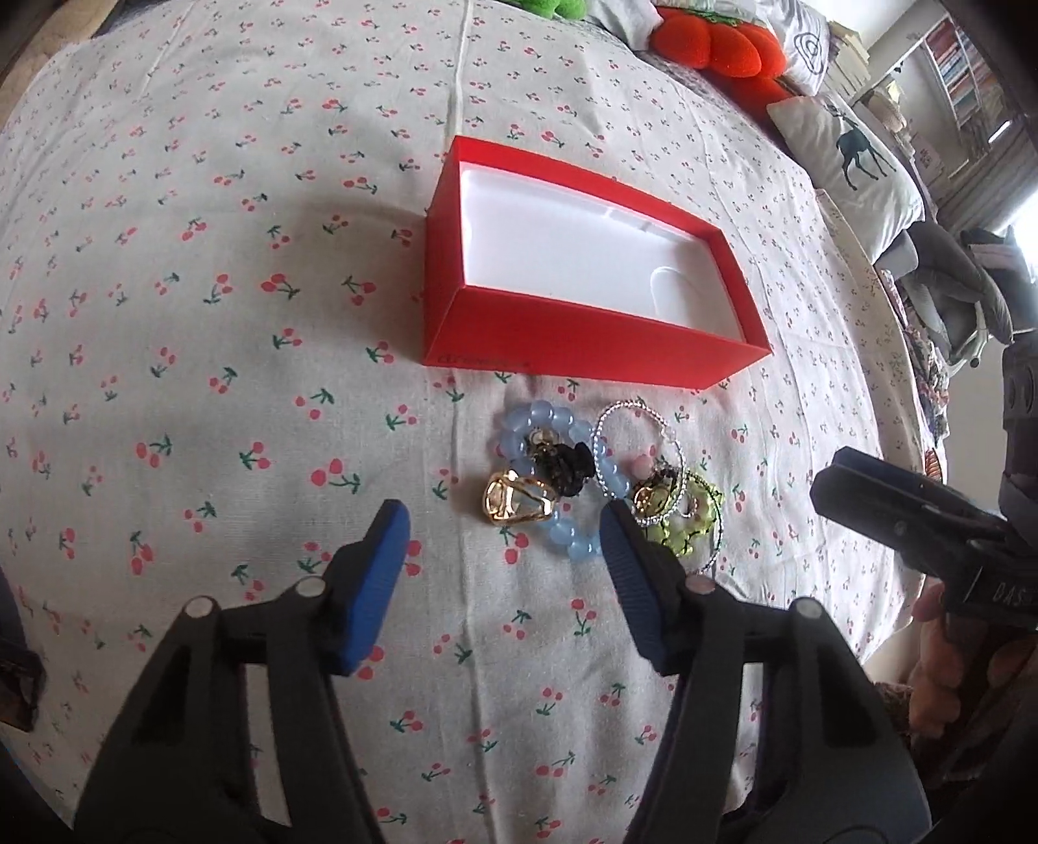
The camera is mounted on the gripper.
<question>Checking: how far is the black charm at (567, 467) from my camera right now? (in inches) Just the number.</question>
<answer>7</answer>
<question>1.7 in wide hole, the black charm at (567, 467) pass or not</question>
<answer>Yes.</answer>
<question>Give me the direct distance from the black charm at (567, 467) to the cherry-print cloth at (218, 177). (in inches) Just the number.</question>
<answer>10</answer>
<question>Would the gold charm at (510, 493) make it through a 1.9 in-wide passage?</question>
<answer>Yes.</answer>
